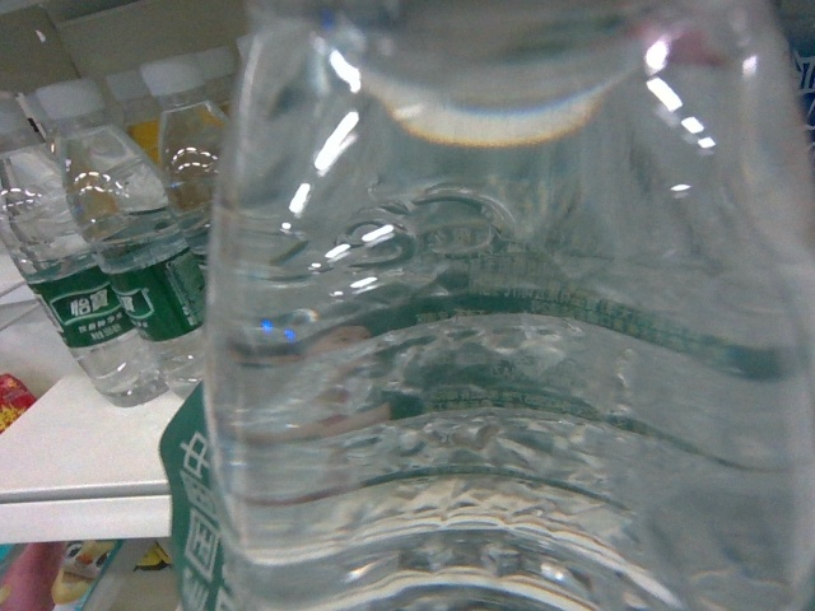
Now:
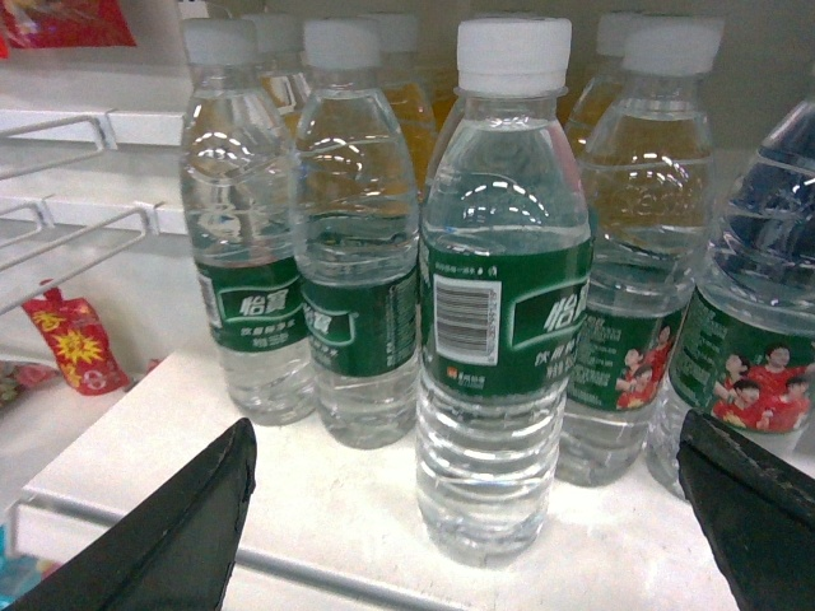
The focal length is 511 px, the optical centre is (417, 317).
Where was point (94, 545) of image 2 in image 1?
on the gripper
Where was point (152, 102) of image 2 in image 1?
hidden
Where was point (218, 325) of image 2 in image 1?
[61, 330]
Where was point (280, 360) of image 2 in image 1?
[121, 348]
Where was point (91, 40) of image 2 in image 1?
out of view
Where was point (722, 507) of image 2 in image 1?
on the gripper
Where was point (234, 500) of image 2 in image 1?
on the gripper
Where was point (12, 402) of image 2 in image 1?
out of view
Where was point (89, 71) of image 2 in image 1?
out of view
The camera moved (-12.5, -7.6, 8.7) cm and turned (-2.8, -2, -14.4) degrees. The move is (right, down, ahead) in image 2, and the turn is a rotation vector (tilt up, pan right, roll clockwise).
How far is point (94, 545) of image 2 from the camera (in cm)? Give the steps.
Same point in image 1: it moves with the camera, so can't triangulate
Estimated depth ≈ 6.8 cm
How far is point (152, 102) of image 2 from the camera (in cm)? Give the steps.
Same point in image 1: hidden, so can't triangulate
Estimated depth ≈ 48.8 cm
